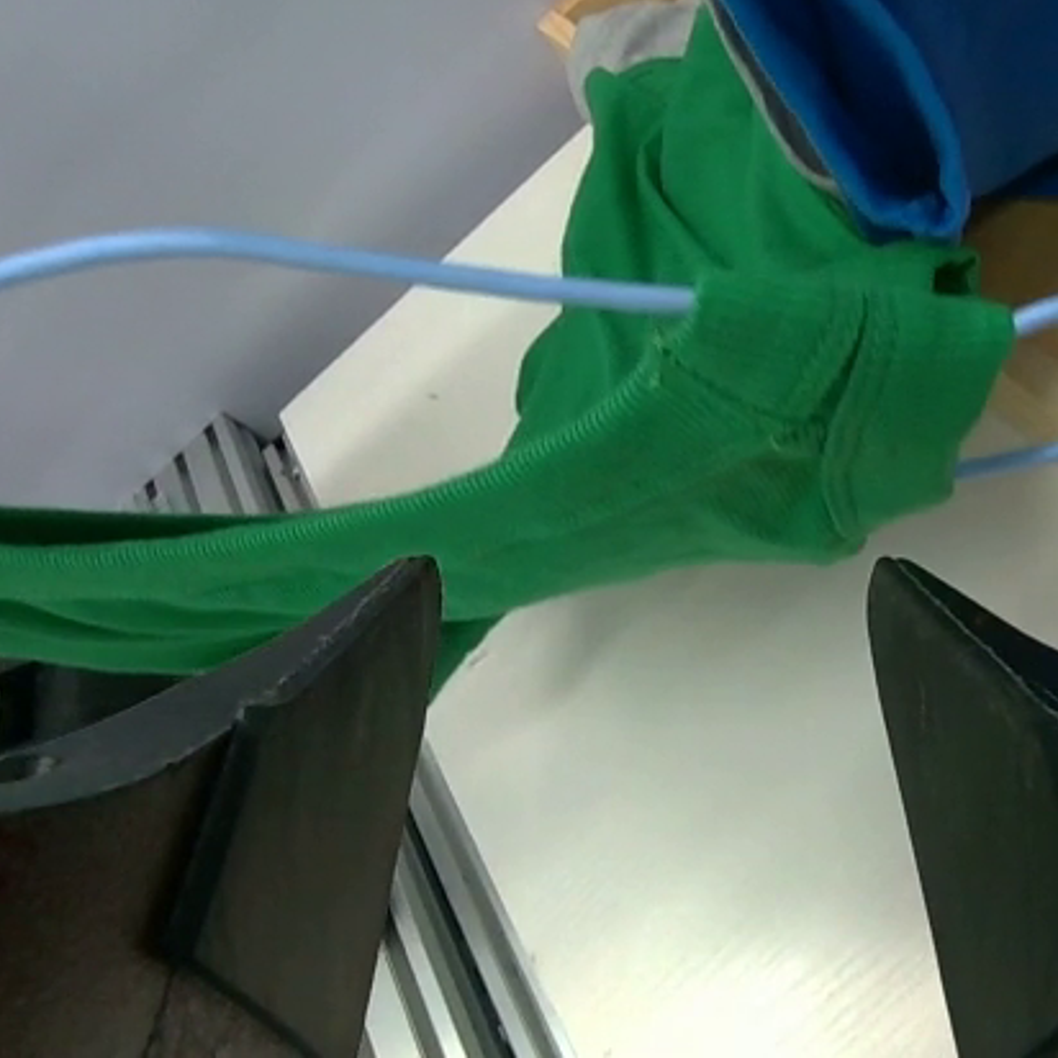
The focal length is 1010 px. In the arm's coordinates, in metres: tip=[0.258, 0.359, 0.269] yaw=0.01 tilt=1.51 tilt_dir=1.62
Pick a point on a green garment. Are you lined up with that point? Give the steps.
Green garment: at (758, 427)
Going straight down, the gripper lands at: (1016, 911)
Gap right in the picture ≈ 0.015 m, after correcting for the viewing angle (in raw pixels, the point is left of the landing spot)
Gap up in the picture ≈ 0.030 m
Picture right, in the arm's axes = (cos(yaw), sin(yaw)) = (cos(0.01), sin(0.01)) = (1.000, 0.010)
Picture up, in the arm's axes = (-sin(yaw), cos(yaw)) = (-0.010, 1.000)
Move = gap right · picture right + gap up · picture up = 0.015 · (1.000, 0.010) + 0.030 · (-0.010, 1.000) = (0.015, 0.030) m
Goal = tip + move = (0.258, 0.359) + (0.015, 0.030) = (0.273, 0.389) m
Length of the move = √(0.015² + 0.030²) = 0.034 m
Lined up (within 0.02 m)? 0.034 ≥ 0.02, so no
